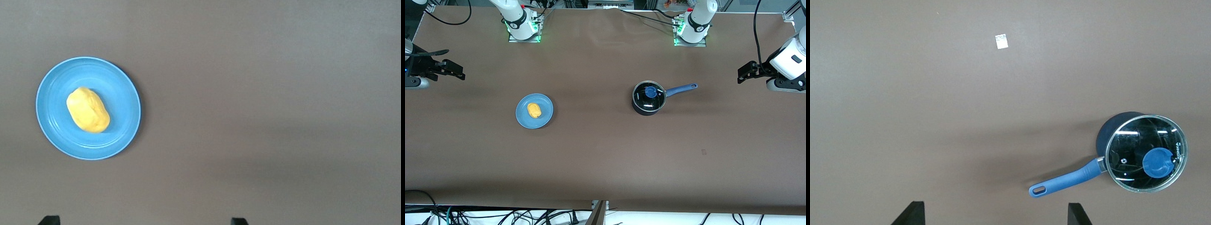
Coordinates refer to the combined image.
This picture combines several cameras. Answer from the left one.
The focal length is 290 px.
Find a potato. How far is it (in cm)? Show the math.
Location: (89, 109)
Edges: (76, 90), (99, 131)
Span in pixels = sqrt((99 - 76)^2 + (131 - 90)^2) = 47 px
True span: about 8.6 cm
Depth = focal length * true span / span in pixels = 290 * 8.6 / 47 = 53.1 cm
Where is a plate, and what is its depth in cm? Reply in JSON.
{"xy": [122, 106], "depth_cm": 55.5}
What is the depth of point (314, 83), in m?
0.547
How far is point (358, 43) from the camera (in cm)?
53.0
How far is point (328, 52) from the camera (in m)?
0.534
